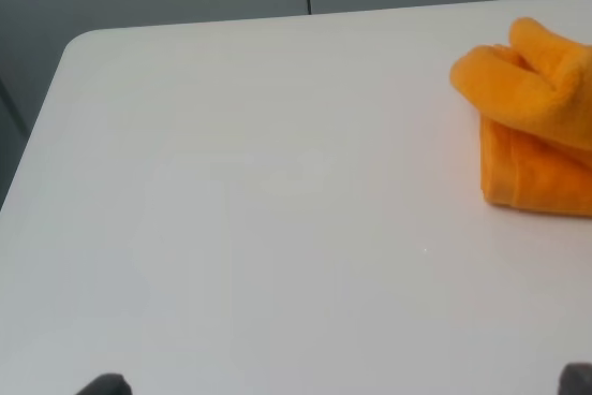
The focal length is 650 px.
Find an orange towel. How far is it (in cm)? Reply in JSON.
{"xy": [566, 107], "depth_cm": 41.7}
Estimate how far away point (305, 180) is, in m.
0.51
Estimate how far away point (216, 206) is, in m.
0.50
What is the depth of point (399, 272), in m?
0.45
